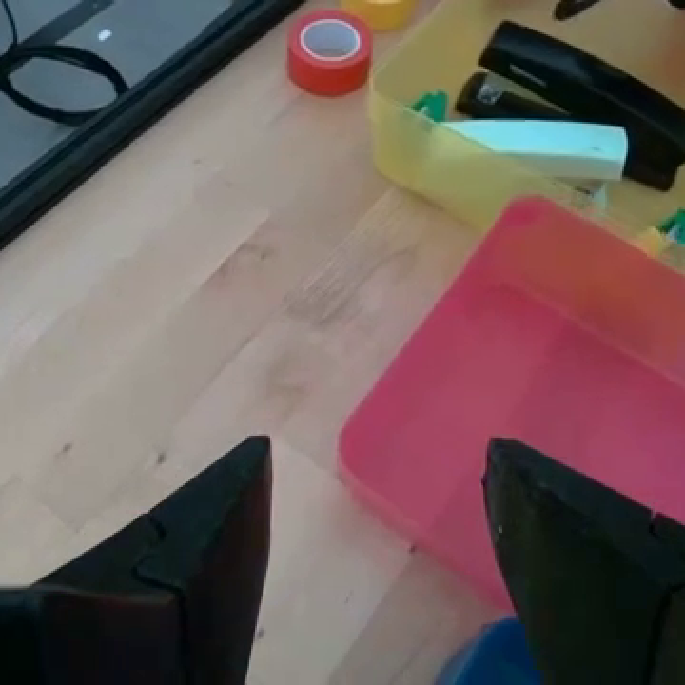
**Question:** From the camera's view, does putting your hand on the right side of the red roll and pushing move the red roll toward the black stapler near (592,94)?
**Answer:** no

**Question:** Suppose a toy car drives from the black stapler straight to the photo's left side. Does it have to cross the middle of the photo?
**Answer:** yes

